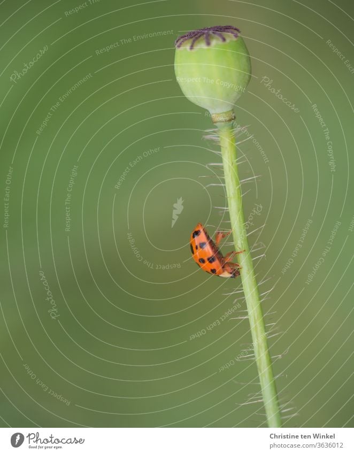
* **the poppy seed capsule at pixel (213, 69) span across:** 9 millimeters
* **spatial distance the poppy seed capsule at pixel (213, 69) to the hairy stem at pixel (248, 275):** 26 millimeters
